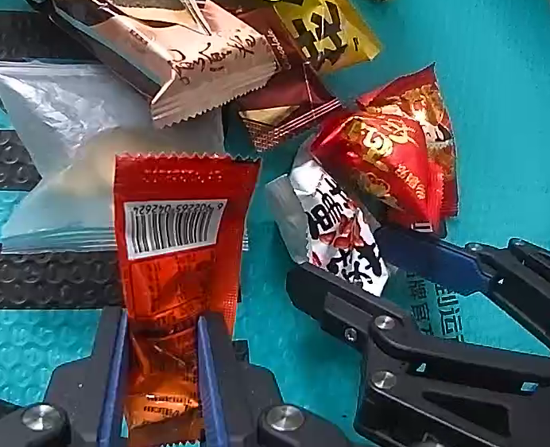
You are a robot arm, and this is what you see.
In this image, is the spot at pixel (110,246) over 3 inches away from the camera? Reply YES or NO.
YES
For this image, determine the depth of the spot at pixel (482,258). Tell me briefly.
7.7 inches.
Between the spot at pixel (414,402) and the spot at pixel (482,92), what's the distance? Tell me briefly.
Roughly 10.0 inches in a straight line.
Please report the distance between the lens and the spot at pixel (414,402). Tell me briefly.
Close to 4.5 inches.
